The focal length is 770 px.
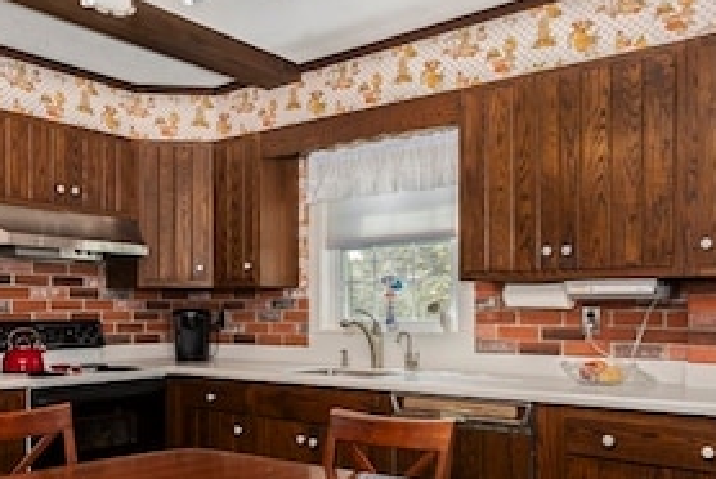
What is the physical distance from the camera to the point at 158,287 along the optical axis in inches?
169

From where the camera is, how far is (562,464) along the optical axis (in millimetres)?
2646

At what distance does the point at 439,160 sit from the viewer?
371cm

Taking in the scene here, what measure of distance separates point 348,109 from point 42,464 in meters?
2.28

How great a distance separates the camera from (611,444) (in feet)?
8.34

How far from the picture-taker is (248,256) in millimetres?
4171

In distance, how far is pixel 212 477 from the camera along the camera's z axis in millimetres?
1983

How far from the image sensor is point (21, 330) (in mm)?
3837

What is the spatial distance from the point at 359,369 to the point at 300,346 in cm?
51

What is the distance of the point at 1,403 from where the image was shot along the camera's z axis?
308 cm

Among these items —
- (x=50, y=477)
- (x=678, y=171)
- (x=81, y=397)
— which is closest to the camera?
(x=50, y=477)

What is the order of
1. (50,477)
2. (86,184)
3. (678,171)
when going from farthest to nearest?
(86,184)
(678,171)
(50,477)

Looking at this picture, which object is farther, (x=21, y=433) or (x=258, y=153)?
(x=258, y=153)

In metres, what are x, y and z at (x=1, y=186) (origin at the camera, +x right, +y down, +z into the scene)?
(-1.75, -0.25, 3.66)

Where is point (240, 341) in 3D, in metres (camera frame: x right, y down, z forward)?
(-0.70, 0.61, 4.49)

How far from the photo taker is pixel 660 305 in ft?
9.89

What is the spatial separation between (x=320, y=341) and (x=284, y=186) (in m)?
0.88

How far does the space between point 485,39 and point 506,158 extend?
0.66 metres

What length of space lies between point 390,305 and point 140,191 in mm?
1566

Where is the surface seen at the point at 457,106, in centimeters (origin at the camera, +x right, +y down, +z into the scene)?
(43, -59, 349)

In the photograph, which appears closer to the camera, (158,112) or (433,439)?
(433,439)

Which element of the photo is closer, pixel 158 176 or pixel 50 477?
pixel 50 477

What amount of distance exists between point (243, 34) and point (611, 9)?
1.68m
